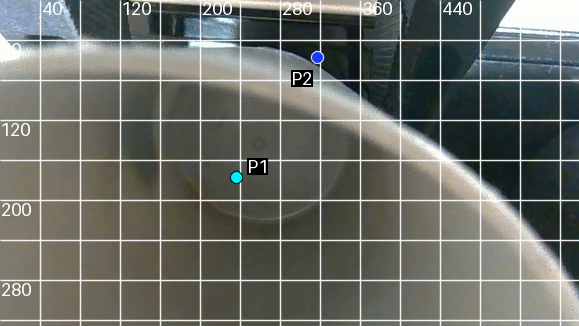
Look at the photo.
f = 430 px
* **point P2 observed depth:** 0.152 metres.
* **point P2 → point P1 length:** 0.051 metres.
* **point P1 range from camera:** 0.143 metres.
